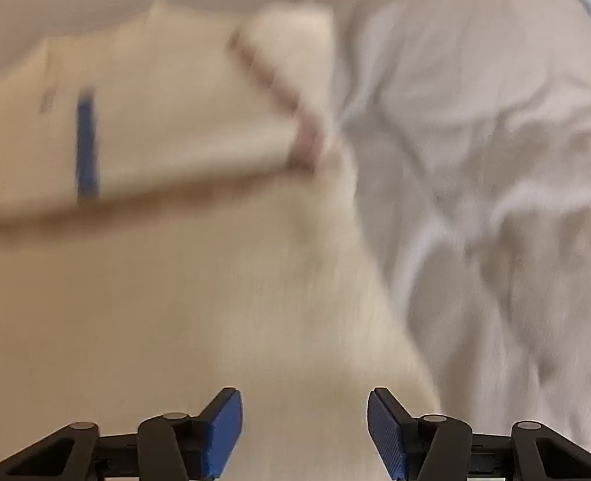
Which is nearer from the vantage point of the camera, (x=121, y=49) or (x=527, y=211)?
(x=527, y=211)

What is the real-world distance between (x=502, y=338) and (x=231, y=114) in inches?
9.85

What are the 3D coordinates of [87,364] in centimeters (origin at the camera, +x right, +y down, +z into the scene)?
(-10.3, 5.8, 19.0)

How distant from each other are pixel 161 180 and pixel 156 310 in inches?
4.45

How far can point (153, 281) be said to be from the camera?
0.224 m

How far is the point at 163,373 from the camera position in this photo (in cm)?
18.6

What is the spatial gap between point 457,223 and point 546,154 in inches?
4.42

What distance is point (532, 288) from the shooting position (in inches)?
8.75

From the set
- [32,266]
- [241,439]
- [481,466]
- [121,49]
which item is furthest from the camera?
[121,49]

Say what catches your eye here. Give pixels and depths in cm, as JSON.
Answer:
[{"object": "crumpled pale sheet", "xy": [536, 198], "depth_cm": 26.4}]

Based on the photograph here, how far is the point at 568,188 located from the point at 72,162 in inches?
14.78

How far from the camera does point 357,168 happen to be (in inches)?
11.12

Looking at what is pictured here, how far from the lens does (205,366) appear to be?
18.9 centimetres

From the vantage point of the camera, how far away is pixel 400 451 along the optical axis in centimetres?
8.9

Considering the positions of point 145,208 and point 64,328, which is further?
point 145,208

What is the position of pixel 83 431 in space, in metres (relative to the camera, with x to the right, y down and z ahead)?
(-0.048, 0.041, 0.082)

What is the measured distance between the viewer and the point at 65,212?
271 mm

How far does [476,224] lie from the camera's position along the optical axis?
25.8cm
